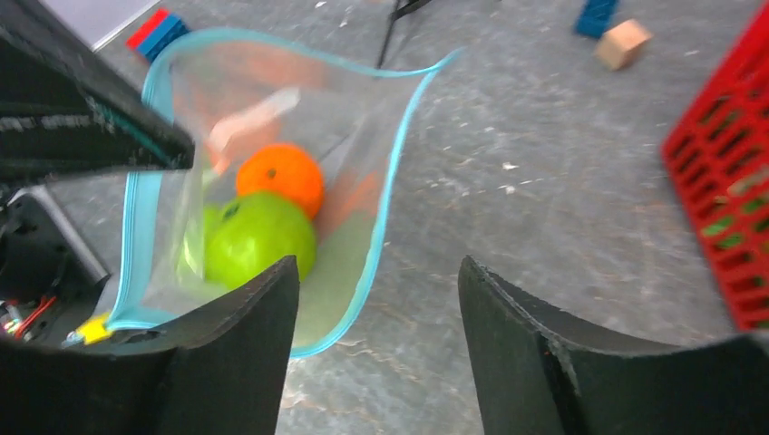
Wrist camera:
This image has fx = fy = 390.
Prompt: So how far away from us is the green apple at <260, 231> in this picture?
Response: 25.3 cm

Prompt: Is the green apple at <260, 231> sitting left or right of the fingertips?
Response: left

